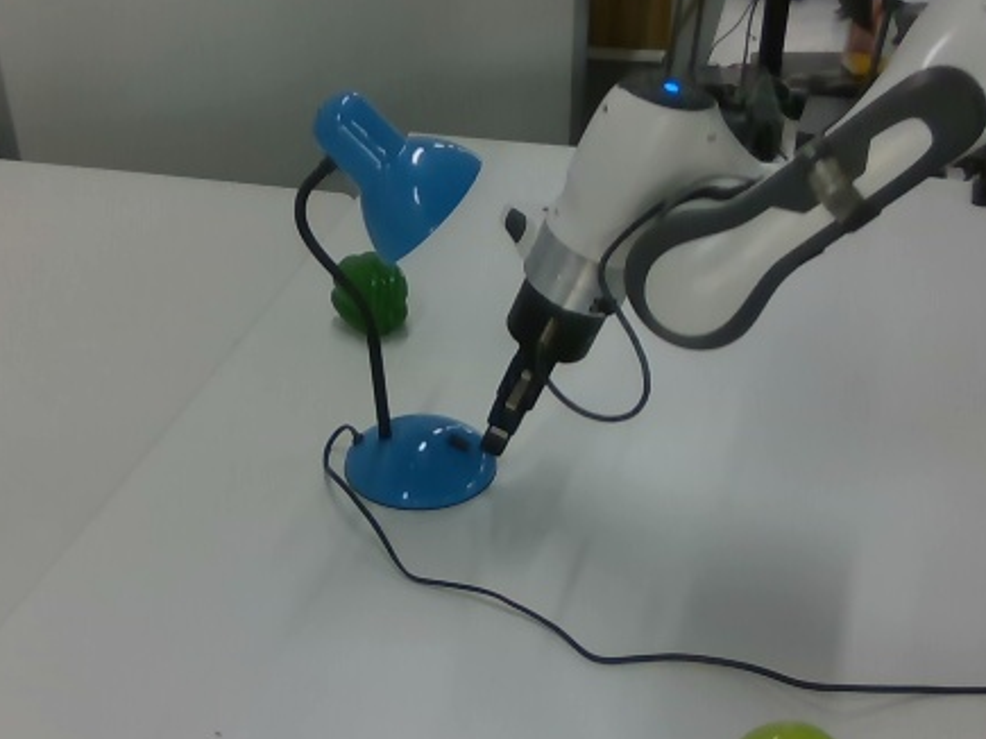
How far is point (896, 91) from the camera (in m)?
0.864
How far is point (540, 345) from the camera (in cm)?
111.5
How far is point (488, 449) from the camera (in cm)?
121.9
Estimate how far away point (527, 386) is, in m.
1.138
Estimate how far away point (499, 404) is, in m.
1.133
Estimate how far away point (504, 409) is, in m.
1.132
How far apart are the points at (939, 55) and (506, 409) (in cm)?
41.9
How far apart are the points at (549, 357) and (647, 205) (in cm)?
15.4
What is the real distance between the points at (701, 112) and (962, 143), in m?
0.191
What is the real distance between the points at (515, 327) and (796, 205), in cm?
28.1
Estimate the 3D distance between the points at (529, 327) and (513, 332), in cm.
1.8
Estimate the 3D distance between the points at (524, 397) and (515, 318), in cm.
7.2
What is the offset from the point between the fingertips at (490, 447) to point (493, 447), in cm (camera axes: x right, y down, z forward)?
0.1, 0.1, -1.6
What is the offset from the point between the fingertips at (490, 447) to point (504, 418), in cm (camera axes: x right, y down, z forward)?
0.6, -2.1, -8.1
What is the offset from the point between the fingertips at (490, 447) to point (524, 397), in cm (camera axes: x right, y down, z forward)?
2.4, -3.9, -7.3
